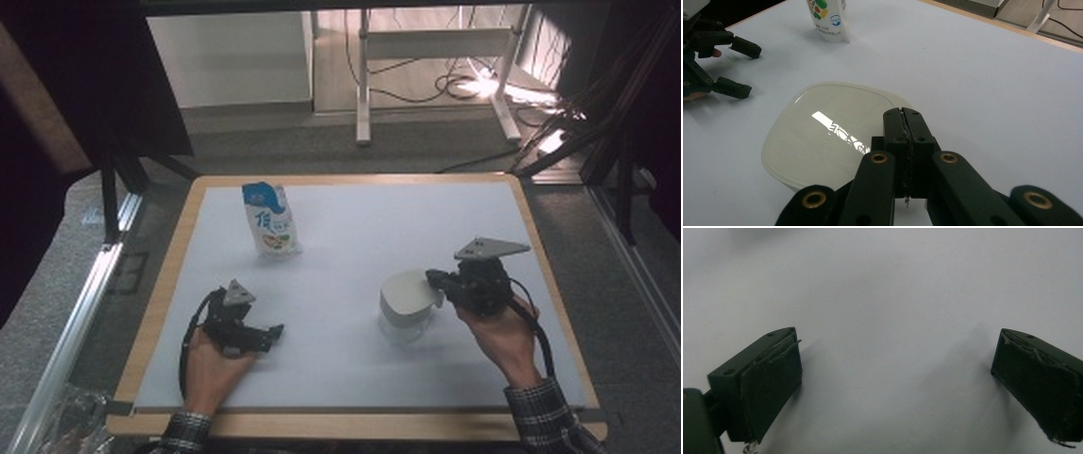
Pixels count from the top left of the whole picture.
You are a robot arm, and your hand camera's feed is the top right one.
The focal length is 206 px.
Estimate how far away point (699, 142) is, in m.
0.257
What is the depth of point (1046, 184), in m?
0.204
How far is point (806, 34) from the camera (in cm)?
38.6
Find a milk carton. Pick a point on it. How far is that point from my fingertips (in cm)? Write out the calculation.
Where the fingertips would meet: pixel (898, 124), depth ≈ 11.2 cm
Milk carton: pixel (826, 18), depth ≈ 33.2 cm
Ahead = object depth − fingertip depth = 33.2 − 11.2 = 22.0 cm
Right of the fingertips ≈ -9.9 cm
Down from the fingertips ≈ -16.0 cm
Total distance = √(ahead² + right² + down²) = √(22.0² + (-9.9)² + (-16.0)²) = 28.9 cm
